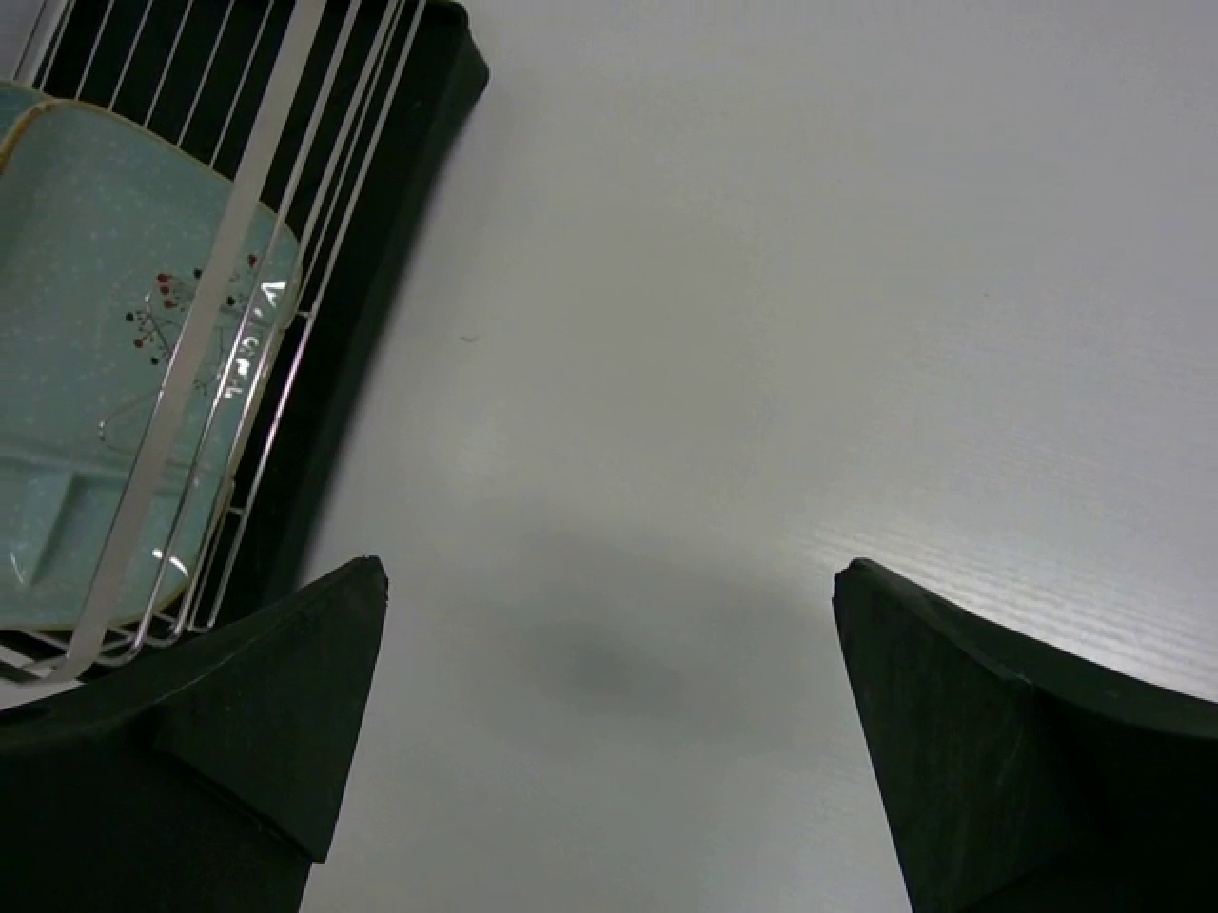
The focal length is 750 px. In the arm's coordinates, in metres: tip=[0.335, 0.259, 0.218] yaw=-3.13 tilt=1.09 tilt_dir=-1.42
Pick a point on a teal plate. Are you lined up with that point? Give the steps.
Teal plate: pixel (107, 210)
Spot straight below the gripper: (732, 607)
Offset right in the image ≈ -0.246 m
Offset up in the image ≈ 0.168 m
Image right, in the arm's axes = (cos(yaw), sin(yaw)) = (cos(-3.13), sin(-3.13)) = (-1.000, -0.012)
Image up, in the arm's axes = (-sin(yaw), cos(yaw)) = (0.012, -1.000)
Move = offset right * image right + offset up * image up = -0.246 * (-1.000, -0.012) + 0.168 * (0.012, -1.000) = (0.248, -0.165) m
New position = tip + move = (0.335, 0.259) + (0.248, -0.165) = (0.583, 0.094) m
Length of the move = sqrt(0.248^2 + (-0.165)^2) = 0.298 m
Lined up (within 0.02 m)? 0.298 >= 0.02, so no
